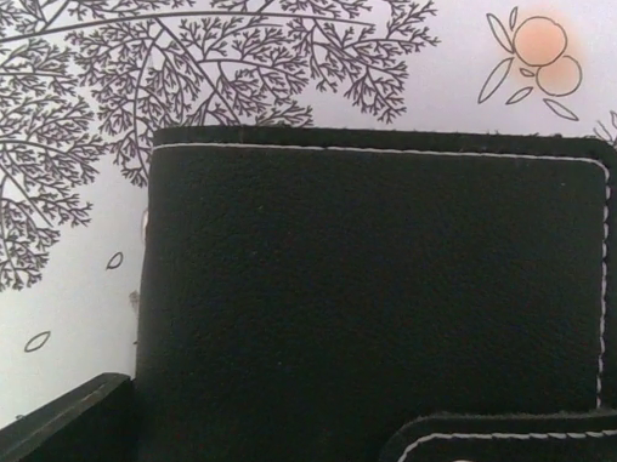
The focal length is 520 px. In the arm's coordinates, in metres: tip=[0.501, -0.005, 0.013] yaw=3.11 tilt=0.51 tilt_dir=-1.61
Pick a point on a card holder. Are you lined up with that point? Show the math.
Card holder: at (372, 272)
Going straight down, the gripper lands at: (377, 400)
Error right in the image ≈ 0.000 m
Error up in the image ≈ 0.024 m
Image right, in the arm's axes = (cos(yaw), sin(yaw)) = (cos(3.11), sin(3.11)) = (-1.000, 0.032)
Image up, in the arm's axes = (-sin(yaw), cos(yaw)) = (-0.032, -1.000)
Move = error right × image right + error up × image up = 0.000 × (-1.000, 0.032) + 0.024 × (-0.032, -1.000) = (-0.001, -0.024) m
Target = tip + move = (0.501, -0.005) + (-0.001, -0.024) = (0.500, -0.029) m
Length of the move = √((-0.001)² + (-0.024)²) = 0.024 m
Lined up (within 0.02 m)? 0.024 ≥ 0.02, so no
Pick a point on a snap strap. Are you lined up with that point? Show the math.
Snap strap: at (511, 448)
Going straight down, the gripper lands at: (377, 400)
Error right in the image ≈ 0.019 m
Error up in the image ≈ 0.000 m
Image right, in the arm's axes = (cos(yaw), sin(yaw)) = (cos(3.11), sin(3.11)) = (-1.000, 0.032)
Image up, in the arm's axes = (-sin(yaw), cos(yaw)) = (-0.032, -1.000)
Move = error right × image right + error up × image up = 0.019 × (-1.000, 0.032) + 0.000 × (-0.032, -1.000) = (-0.019, 0.001) m
Target = tip + move = (0.501, -0.005) + (-0.019, 0.001) = (0.482, -0.004) m
Length of the move = √((-0.019)² + 0.001²) = 0.019 m
Lined up (within 0.02 m)? 0.019 < 0.02, so yes
